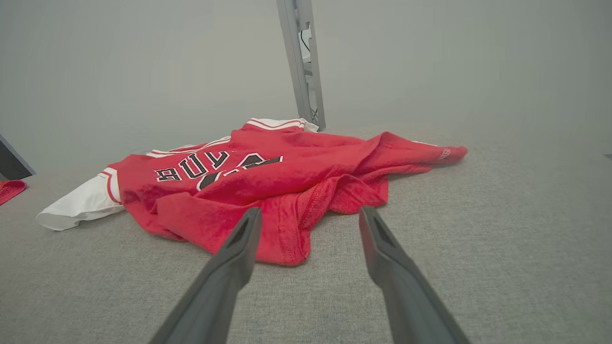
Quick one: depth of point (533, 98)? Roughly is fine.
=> I'd say 604 mm.
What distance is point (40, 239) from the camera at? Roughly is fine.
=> About 258 mm.
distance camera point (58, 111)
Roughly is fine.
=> About 693 mm.
